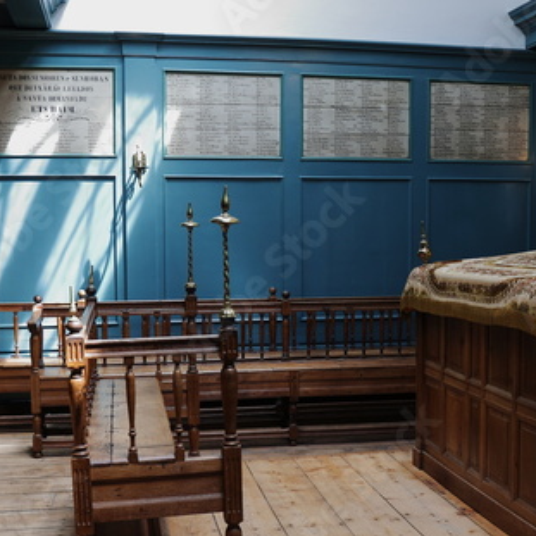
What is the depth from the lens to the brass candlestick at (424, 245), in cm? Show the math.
Edge pixels: (422, 221), (426, 263)
True size parallel to the image plane ≈ 29.2 cm
Size in pixels = sqrt((426 - 422)^2 + (263 - 221)^2) = 42 px
Focal length ≈ 790 px
Depth = focal length * true size / size in pixels = 790 * 29.2 / 42 = 549.2 cm
